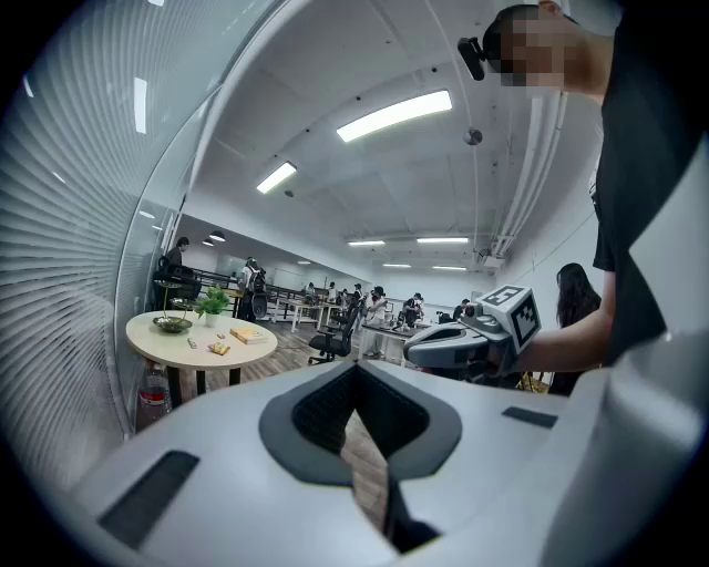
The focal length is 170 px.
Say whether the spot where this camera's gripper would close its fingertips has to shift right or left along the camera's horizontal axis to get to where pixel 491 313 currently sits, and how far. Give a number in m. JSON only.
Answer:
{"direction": "right", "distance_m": 0.179}

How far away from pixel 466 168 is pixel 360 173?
2137 mm

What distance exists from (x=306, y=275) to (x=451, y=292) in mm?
5096

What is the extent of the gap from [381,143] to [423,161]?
85.2 cm

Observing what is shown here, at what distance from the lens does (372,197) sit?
3935 mm

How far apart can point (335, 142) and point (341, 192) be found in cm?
141.0

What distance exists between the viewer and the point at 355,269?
20.029ft

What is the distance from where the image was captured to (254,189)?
3655mm

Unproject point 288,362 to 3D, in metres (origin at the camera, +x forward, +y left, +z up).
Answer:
(2.320, 1.018, -1.264)

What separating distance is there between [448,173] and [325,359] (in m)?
4.018

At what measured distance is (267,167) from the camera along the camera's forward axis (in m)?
3.152

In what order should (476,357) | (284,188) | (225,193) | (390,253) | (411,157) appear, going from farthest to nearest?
(390,253) > (284,188) > (225,193) > (411,157) > (476,357)

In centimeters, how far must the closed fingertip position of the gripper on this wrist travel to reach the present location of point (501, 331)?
18.4

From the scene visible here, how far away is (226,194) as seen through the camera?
3.157 m

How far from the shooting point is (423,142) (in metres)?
2.226

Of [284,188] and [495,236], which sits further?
[284,188]

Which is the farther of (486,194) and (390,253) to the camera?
(390,253)

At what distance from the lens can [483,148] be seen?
76.69 inches

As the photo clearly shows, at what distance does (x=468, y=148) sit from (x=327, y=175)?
287.8 cm

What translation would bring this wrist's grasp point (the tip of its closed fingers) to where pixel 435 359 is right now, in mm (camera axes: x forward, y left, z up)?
(74, -92, -44)

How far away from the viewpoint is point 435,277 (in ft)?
18.324

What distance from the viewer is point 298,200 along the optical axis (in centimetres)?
438.9

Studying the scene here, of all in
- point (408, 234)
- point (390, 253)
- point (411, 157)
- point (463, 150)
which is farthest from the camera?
point (390, 253)

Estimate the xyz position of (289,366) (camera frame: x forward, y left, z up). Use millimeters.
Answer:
(2239, 970, -1274)

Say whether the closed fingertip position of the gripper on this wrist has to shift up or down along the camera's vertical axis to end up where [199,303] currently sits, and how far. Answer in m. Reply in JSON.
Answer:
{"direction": "down", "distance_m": 0.106}

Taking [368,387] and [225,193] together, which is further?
[225,193]

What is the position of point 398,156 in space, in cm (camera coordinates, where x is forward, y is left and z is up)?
(264.0, -80.5, 230.8)
